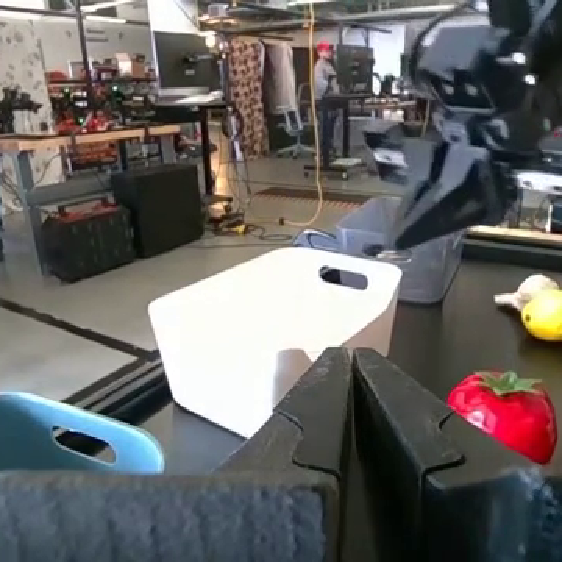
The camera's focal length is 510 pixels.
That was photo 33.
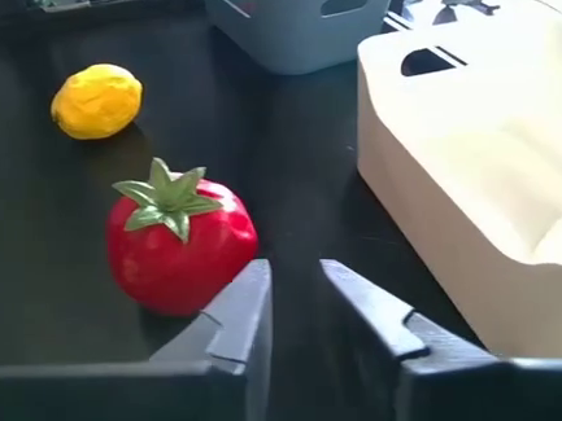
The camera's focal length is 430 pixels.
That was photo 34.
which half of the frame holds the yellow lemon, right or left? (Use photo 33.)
right
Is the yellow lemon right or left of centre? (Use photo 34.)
left
